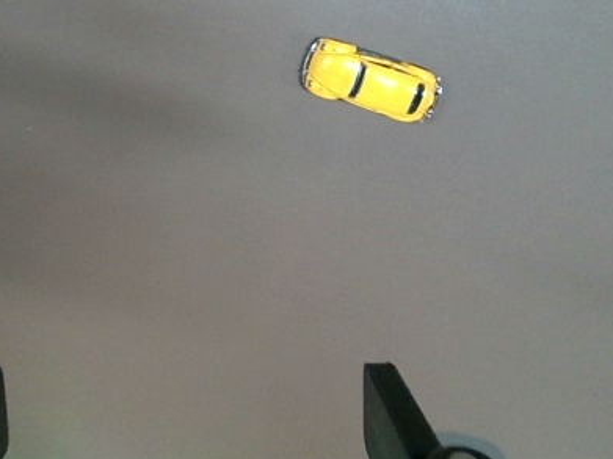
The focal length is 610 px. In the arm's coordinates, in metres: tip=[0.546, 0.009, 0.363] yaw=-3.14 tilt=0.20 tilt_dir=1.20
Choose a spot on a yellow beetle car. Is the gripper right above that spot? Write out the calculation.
Yellow beetle car: pixel (388, 86)
Going straight down, the gripper lands at: (240, 95)
Gap right in the image ≈ 0.115 m
Gap up in the image ≈ 0.016 m
Image right, in the arm's axes = (cos(yaw), sin(yaw)) = (cos(-3.14), sin(-3.14)) = (-1.000, -0.002)
Image up, in the arm's axes = (-sin(yaw), cos(yaw)) = (0.002, -1.000)
Move = gap right × image right + gap up × image up = 0.115 × (-1.000, -0.002) + 0.016 × (0.002, -1.000) = (-0.115, -0.016) m
New position = tip + move = (0.546, 0.009) + (-0.115, -0.016) = (0.431, -0.007) m
Length of the move = √((-0.115)² + (-0.016)²) = 0.116 m
Lined up (within 0.02 m)? 0.116 ≥ 0.02, so no
